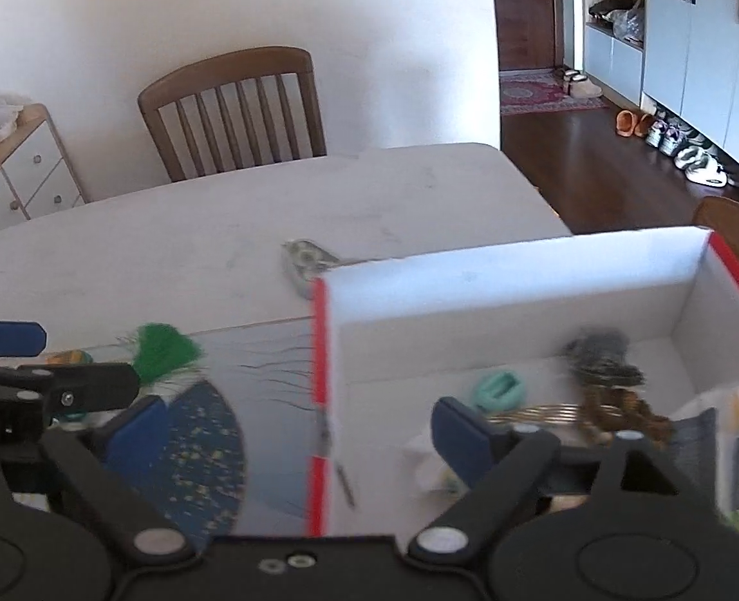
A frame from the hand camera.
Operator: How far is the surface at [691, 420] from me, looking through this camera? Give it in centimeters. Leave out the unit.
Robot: 24.8
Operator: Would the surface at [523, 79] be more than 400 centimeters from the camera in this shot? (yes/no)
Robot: No.
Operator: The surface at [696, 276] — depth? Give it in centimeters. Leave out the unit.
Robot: 29.8
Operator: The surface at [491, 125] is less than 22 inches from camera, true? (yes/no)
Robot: No.
